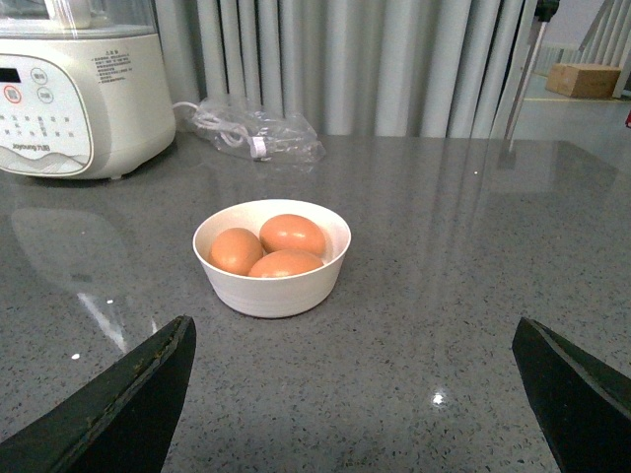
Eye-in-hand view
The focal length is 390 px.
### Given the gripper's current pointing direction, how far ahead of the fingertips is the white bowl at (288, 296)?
13.2 centimeters

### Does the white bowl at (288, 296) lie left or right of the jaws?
left

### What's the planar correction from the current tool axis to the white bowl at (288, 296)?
left by 2.7 centimeters and down by 9.3 centimeters

